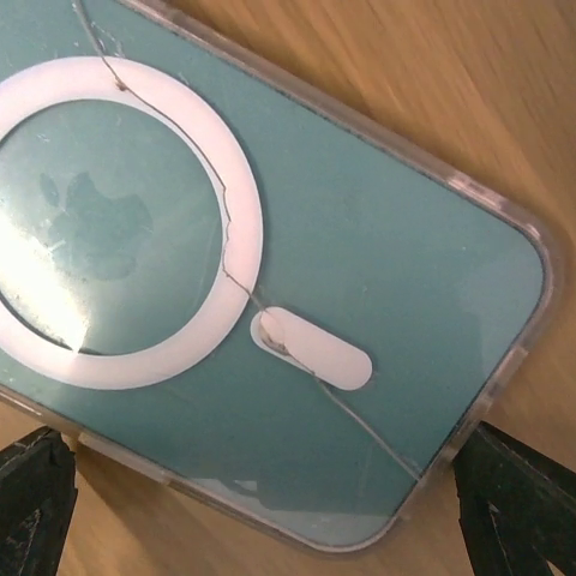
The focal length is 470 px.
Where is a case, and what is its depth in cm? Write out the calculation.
Pixel: (89, 233)
Opposite edges: (69, 431), (265, 61)
Size in the image = √((265 - 69)² + (431 - 61)²) = 419 px
True size ≈ 8.1 cm
Distance from the camera = focal length × true size / size in the image = 470 × 8.1 / 419 = 9.1 cm
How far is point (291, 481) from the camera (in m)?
0.097
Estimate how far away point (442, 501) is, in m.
0.097
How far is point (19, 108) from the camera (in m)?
0.083
